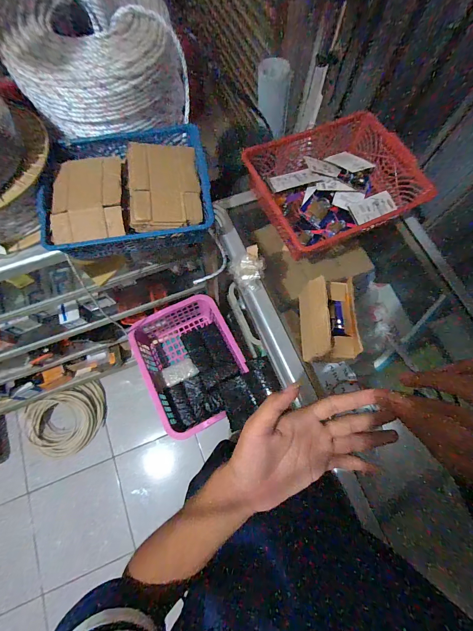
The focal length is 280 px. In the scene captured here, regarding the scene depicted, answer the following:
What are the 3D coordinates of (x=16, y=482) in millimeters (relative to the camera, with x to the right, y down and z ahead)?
(-1087, 824, 1371)

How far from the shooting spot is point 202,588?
32.0cm

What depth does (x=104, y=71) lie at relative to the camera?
0.43 meters

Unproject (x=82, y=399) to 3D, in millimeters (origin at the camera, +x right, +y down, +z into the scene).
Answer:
(-743, 402, 1336)

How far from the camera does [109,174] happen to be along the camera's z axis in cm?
48.8

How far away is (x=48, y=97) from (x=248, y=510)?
0.67m

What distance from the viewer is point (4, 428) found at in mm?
1254

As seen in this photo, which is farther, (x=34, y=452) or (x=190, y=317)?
(x=34, y=452)

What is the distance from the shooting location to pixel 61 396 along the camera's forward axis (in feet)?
4.27

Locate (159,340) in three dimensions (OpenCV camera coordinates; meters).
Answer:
(-0.284, 0.090, 1.022)

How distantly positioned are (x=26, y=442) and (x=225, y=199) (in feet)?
4.59

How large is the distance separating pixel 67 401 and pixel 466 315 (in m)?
1.52

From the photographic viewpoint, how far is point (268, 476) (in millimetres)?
268

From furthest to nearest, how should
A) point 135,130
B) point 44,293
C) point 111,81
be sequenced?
point 44,293, point 135,130, point 111,81

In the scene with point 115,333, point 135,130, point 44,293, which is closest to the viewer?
point 135,130

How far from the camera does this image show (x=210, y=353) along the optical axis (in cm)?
98.7

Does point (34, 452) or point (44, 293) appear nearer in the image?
point (44, 293)

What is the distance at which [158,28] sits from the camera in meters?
0.47

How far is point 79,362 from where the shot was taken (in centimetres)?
118.9

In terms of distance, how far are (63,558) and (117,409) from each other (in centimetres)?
64.1

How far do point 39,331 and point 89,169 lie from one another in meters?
0.67

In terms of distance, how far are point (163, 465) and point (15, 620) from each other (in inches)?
30.12

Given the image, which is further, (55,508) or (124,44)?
(55,508)
